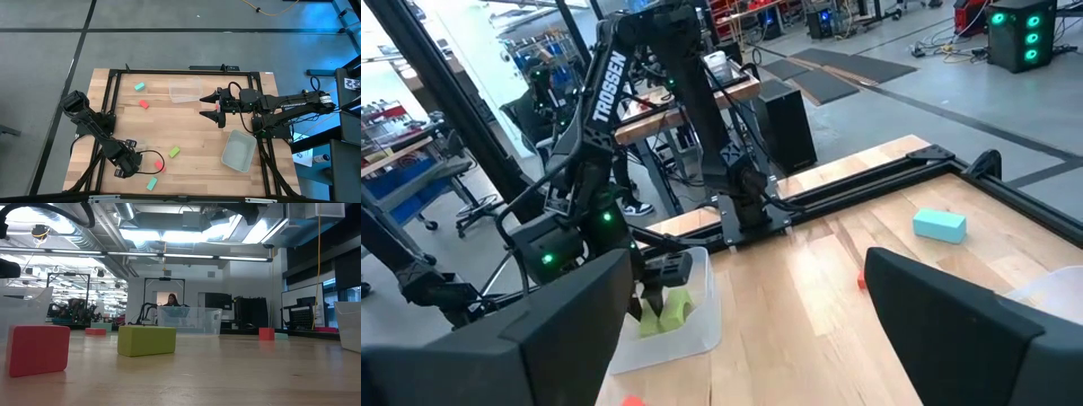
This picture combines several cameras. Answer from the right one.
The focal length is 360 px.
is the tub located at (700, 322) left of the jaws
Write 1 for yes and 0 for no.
1
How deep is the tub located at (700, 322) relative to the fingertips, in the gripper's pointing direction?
283 millimetres
